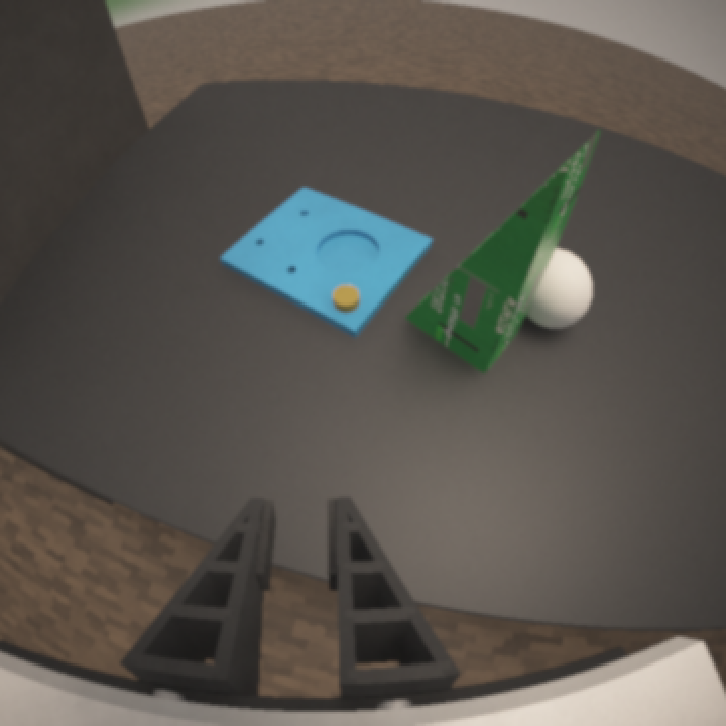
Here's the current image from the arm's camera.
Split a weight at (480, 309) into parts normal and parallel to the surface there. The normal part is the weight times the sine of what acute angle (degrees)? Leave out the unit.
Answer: 0
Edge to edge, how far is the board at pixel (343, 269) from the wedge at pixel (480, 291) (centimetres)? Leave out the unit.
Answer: 2.0
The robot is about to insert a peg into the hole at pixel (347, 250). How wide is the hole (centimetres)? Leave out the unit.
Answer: 5.3
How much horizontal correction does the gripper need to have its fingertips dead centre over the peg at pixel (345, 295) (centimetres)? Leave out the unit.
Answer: 18.1
